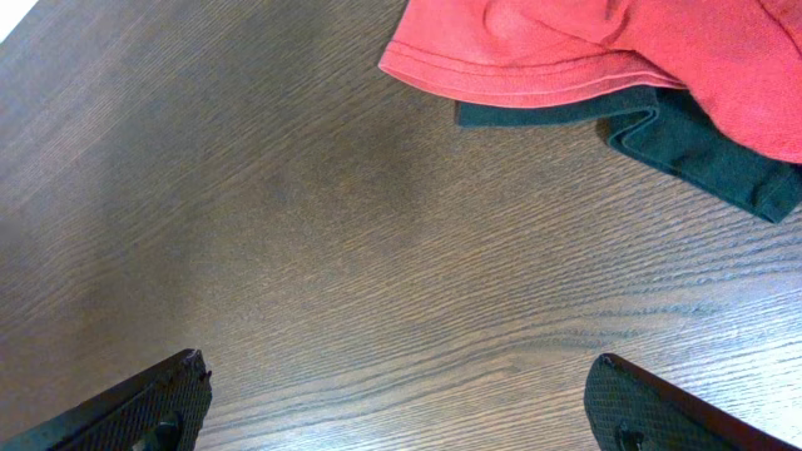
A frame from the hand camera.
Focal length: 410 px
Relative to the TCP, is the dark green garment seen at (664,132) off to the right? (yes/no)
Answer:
Yes.
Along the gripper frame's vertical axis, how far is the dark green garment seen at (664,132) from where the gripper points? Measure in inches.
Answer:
1.3 inches up.
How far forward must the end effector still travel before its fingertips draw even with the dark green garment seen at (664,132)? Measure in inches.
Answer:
4.6 inches.
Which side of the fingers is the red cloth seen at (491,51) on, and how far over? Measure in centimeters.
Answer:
4.9 centimeters to the right.
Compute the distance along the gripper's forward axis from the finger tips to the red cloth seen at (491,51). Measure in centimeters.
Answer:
15.9 centimeters.
